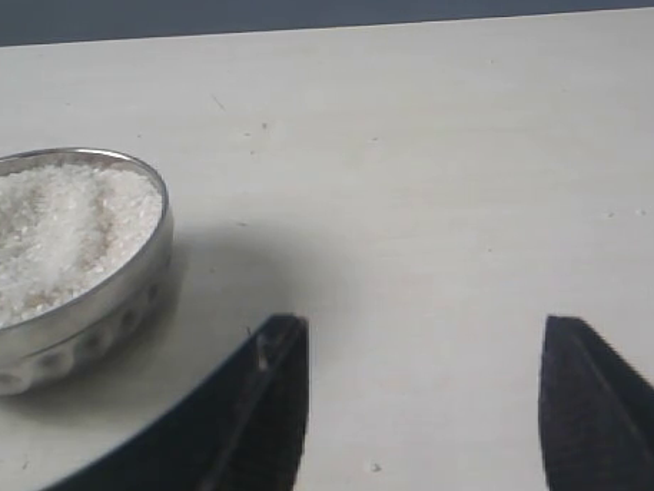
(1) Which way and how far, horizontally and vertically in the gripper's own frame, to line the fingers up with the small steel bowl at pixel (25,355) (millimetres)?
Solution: left by 158 millimetres; down by 92 millimetres
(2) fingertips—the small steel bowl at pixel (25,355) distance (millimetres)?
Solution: 230 millimetres
